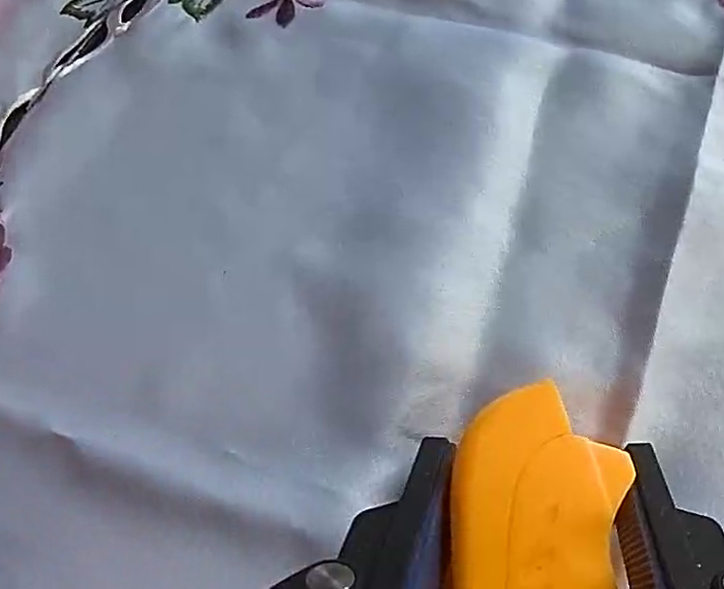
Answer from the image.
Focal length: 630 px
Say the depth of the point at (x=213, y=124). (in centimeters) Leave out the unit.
17
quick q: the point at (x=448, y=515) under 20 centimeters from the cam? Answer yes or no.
yes
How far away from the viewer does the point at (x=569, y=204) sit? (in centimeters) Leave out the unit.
14
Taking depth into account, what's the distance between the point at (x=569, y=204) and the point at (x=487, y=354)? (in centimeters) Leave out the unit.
4
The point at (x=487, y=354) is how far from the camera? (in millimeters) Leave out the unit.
128
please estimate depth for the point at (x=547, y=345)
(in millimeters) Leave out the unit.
126
